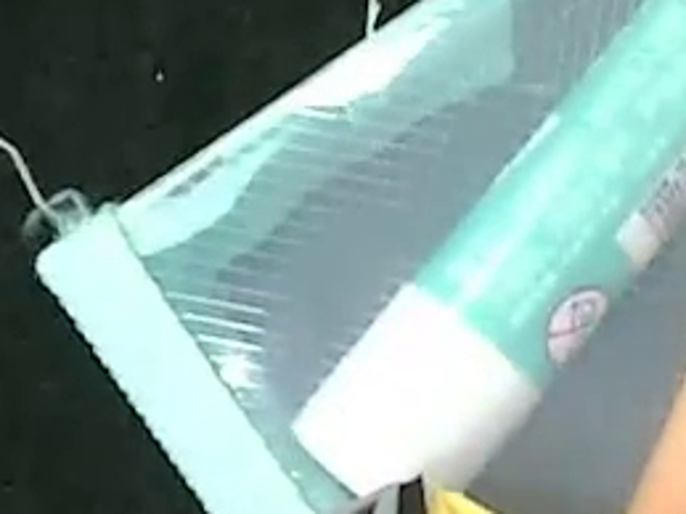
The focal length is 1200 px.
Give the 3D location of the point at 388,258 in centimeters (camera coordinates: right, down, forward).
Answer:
(0.5, 0.0, 14.5)

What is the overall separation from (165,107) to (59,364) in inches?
1.33

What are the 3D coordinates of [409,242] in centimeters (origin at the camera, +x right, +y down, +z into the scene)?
(0.8, -0.2, 14.4)

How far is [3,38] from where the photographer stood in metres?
0.156

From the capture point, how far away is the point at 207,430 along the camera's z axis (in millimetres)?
134

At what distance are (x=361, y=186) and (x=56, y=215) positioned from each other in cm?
3.8

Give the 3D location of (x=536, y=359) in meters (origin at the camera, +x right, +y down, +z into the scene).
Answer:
(0.022, 0.012, 0.136)

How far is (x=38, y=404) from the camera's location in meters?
0.148

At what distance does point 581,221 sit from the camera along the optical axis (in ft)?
0.448

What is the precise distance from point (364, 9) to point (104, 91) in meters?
0.033

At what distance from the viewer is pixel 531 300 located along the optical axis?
136 mm

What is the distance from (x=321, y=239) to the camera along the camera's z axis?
0.481 ft

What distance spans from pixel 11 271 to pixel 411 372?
0.052 metres

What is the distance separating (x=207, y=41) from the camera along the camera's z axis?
0.151 meters

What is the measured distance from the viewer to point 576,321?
0.137 m

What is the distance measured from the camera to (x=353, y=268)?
14.5cm
